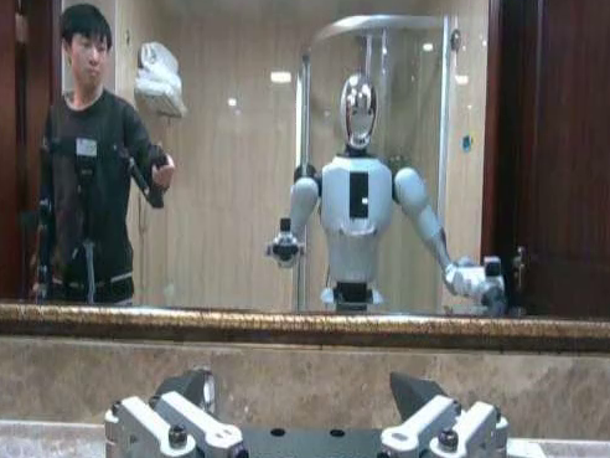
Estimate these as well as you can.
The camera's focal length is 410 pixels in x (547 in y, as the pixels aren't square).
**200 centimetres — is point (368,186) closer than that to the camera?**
yes

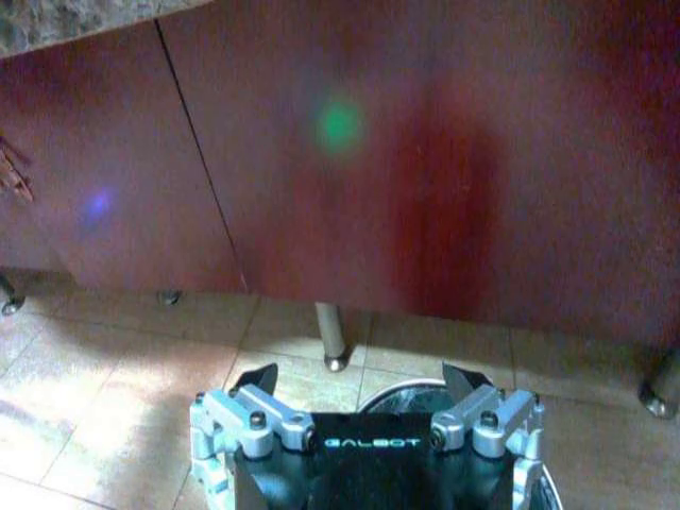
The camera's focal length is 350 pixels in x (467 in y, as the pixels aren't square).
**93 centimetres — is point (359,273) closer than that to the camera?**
yes

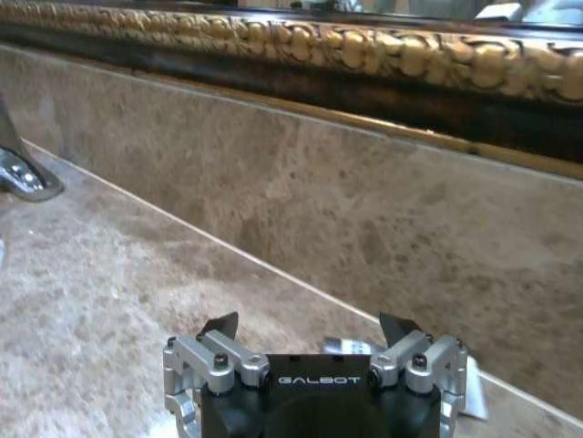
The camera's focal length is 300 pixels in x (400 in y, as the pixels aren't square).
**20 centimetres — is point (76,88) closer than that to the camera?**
no

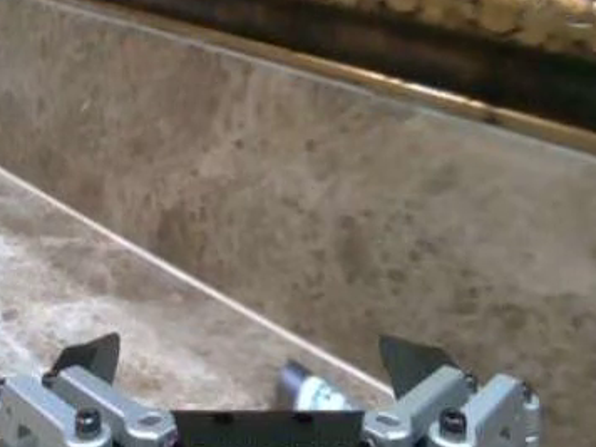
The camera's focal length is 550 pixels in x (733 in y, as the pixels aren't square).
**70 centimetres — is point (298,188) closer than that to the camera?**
yes

